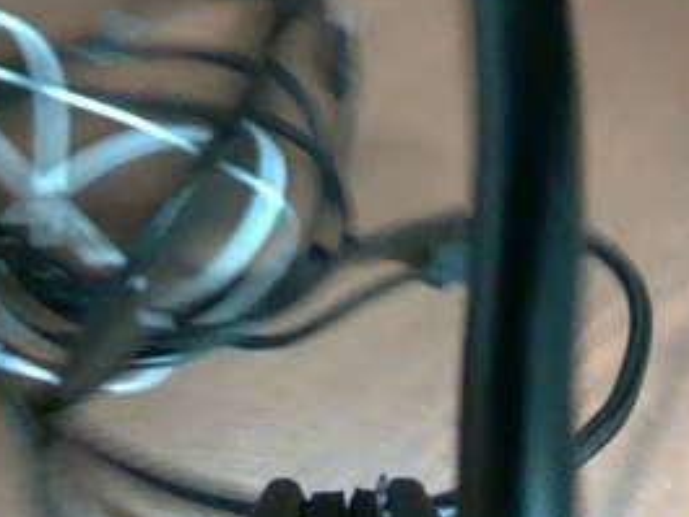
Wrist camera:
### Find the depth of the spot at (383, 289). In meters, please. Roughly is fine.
Roughly 0.28 meters.

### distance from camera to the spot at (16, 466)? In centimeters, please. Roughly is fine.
Close to 25 centimeters.

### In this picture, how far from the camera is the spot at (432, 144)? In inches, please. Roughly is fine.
The depth is 12 inches.

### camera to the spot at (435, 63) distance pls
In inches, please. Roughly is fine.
12 inches.

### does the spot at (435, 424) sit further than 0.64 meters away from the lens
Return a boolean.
false

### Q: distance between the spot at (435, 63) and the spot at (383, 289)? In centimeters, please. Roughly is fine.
It comes to 9 centimeters.

